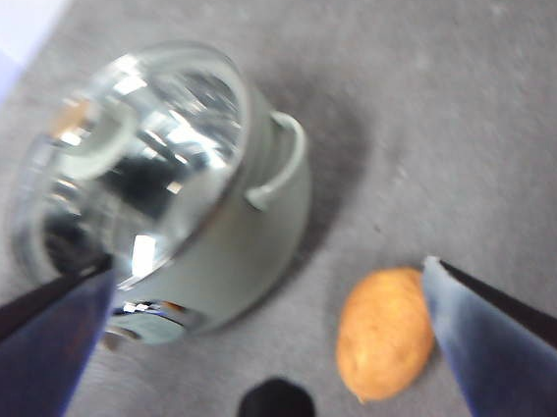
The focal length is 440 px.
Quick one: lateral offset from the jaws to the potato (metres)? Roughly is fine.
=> Right 0.07 metres
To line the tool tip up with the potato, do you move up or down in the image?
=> Down
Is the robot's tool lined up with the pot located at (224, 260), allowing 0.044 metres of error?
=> Nope
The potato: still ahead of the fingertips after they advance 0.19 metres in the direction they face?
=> Nope
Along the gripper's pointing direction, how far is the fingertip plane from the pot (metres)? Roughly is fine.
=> About 0.16 metres
